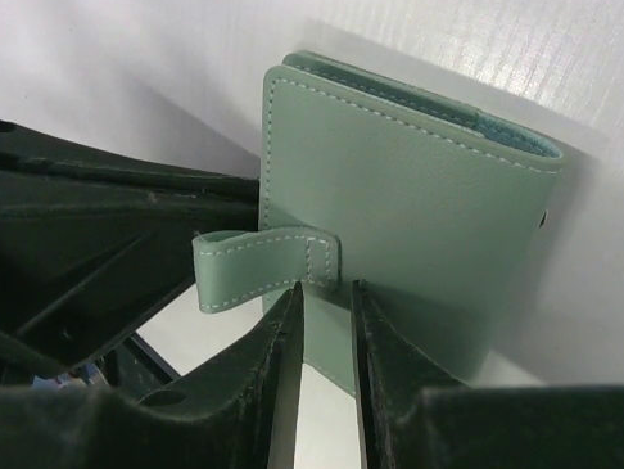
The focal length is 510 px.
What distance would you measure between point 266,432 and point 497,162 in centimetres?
7.0

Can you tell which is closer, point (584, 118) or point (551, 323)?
point (584, 118)

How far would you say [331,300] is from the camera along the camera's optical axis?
0.154 m

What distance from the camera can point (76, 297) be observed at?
0.158 metres

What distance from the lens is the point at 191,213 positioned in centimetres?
15.1

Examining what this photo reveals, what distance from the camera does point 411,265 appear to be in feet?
0.424

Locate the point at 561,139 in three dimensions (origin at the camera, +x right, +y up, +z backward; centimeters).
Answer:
(5.4, 2.0, -10.4)

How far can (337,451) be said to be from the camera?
0.214 meters

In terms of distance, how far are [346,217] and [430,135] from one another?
1.38 inches

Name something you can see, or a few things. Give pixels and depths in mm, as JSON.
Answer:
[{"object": "folded card holder", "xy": [397, 204], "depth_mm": 123}]

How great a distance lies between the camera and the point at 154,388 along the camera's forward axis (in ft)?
1.082

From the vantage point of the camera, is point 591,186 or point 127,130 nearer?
point 591,186

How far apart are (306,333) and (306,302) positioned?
0.045 ft

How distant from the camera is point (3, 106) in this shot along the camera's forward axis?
0.306 meters

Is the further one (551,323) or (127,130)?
(127,130)

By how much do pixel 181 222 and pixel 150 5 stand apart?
83mm

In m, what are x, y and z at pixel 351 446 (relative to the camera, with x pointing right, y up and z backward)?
(0.016, -0.087, -0.205)

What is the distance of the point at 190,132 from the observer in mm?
192
